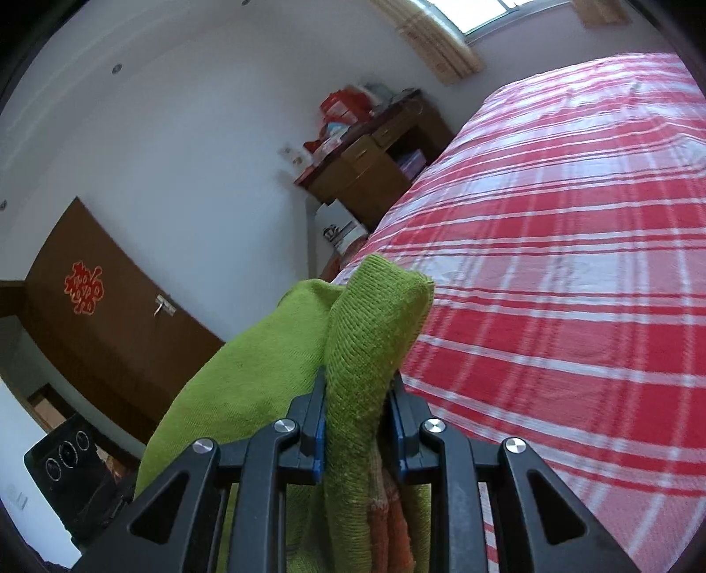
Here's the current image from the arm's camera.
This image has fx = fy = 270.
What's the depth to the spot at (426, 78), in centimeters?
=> 149.0 centimeters
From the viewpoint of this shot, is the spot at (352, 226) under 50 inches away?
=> no
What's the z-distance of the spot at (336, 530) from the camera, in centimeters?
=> 8.1 centimeters
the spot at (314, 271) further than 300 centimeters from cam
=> no
